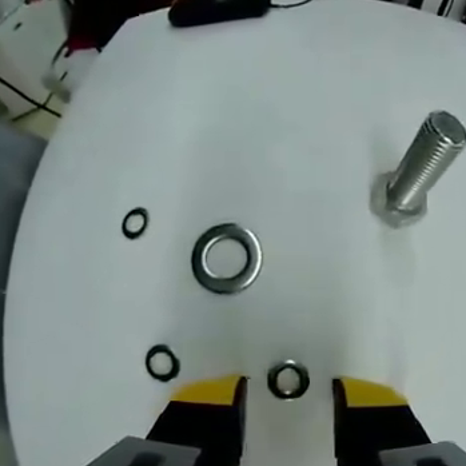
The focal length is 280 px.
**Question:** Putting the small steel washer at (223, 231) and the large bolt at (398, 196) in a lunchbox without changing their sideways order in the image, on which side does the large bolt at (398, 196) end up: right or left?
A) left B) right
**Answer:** B) right

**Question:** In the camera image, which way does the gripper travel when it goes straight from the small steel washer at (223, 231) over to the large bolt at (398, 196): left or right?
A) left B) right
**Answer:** B) right

